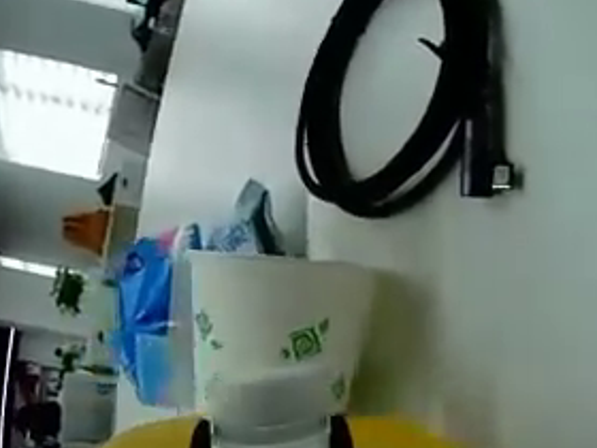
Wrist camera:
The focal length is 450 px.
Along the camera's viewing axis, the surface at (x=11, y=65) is 282.1 centimeters out.
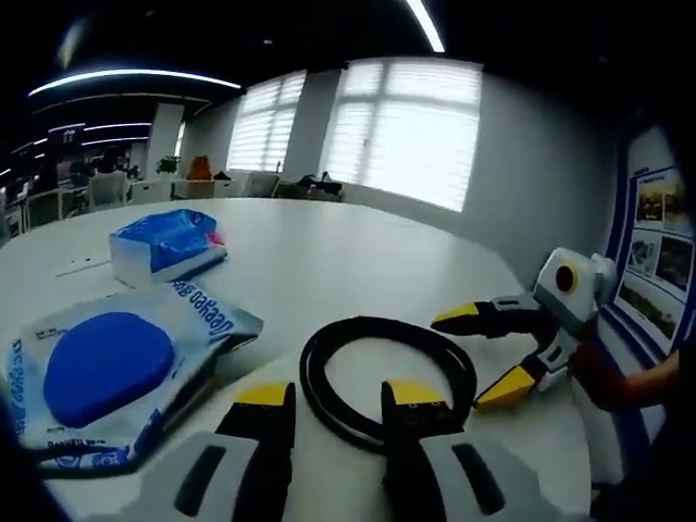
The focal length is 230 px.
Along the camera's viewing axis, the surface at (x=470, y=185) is 180.2 centimeters out.
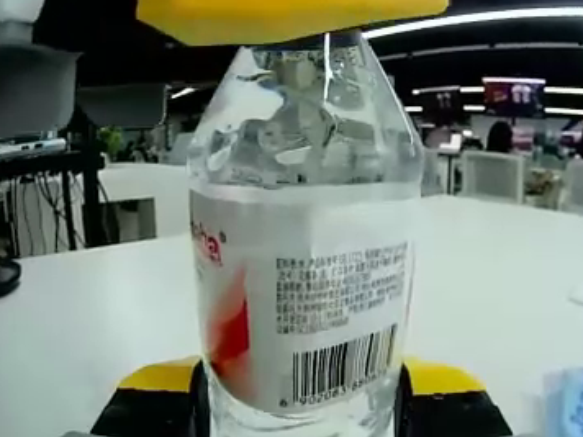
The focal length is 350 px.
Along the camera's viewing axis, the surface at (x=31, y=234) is 130.7 centimeters out.
